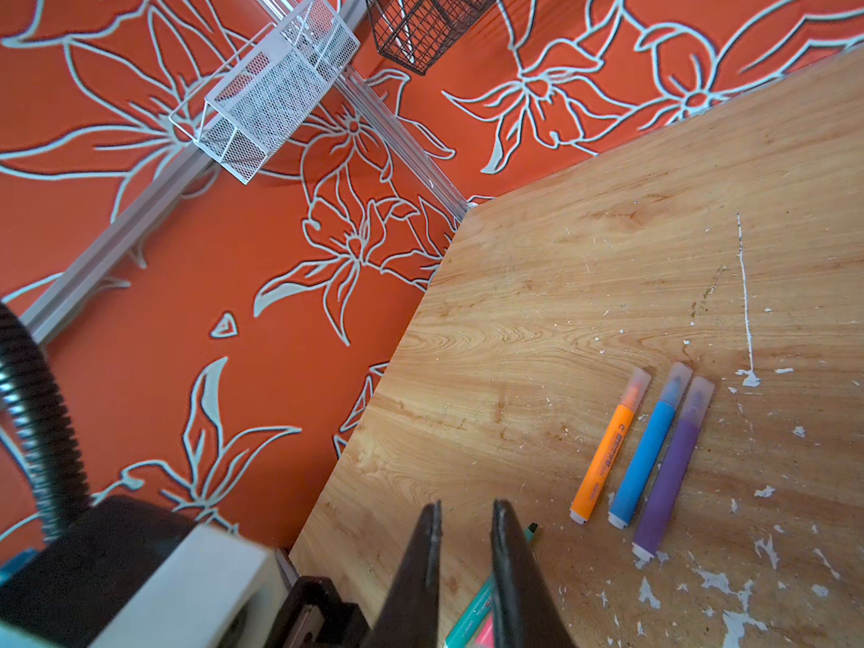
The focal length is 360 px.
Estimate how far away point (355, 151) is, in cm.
73.0
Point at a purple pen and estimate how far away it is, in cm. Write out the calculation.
Pixel: (650, 532)
Edges: (640, 558), (706, 379)
Size in pixels = √((706 - 640)² + (558 - 379)²) = 191 px
Real size ≈ 13.4 cm
Distance from the camera = focal length × real size / size in pixels = 360 × 13.4 / 191 = 25.3 cm
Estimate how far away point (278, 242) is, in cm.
62.9
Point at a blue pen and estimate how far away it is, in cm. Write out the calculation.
Pixel: (625, 503)
Edges: (615, 526), (684, 364)
Size in pixels = √((684 - 615)² + (526 - 364)²) = 176 px
Real size ≈ 13.4 cm
Distance from the camera = focal length × real size / size in pixels = 360 × 13.4 / 176 = 27.4 cm
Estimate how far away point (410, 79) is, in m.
0.671
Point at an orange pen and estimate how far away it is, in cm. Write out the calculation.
Pixel: (585, 500)
Edges: (575, 521), (645, 372)
Size in pixels = √((645 - 575)² + (521 - 372)²) = 165 px
Real size ≈ 13.4 cm
Distance from the camera = focal length × real size / size in pixels = 360 × 13.4 / 165 = 29.2 cm
